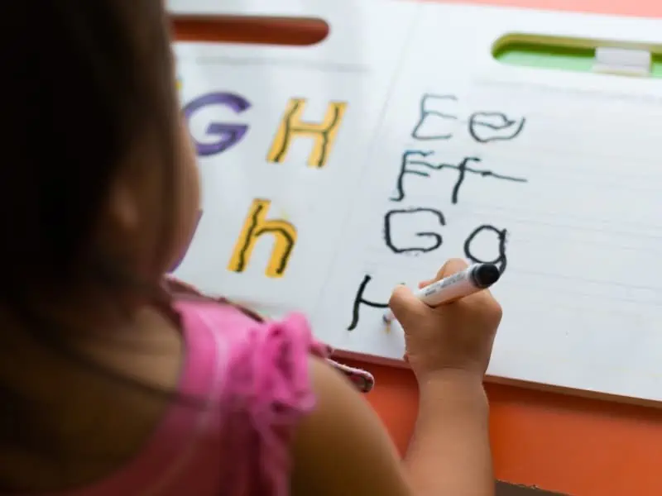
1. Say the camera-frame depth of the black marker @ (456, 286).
85.0 centimetres.
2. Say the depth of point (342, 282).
94.5 centimetres.
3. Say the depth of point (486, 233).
95.3 centimetres.
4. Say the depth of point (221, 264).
98.2 centimetres.
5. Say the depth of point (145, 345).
68.2 centimetres.
